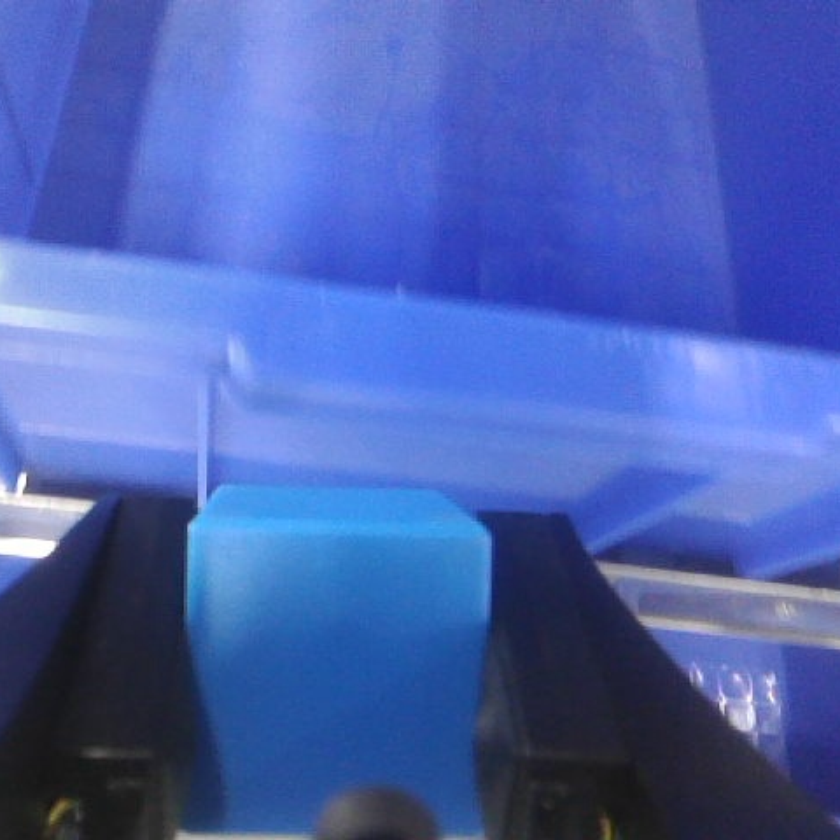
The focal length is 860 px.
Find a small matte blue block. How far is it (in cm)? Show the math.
Pixel: (340, 602)
Edge pixels: (195, 659), (482, 659)
Span in the image = 482 - 195 = 287 px
Real span ≈ 3.1 cm
Depth = focal length * real span / span in the image = 860 * 3.1 / 287 = 9.3 cm
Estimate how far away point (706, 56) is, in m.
0.447
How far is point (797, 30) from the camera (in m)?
0.373
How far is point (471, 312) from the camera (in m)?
0.175
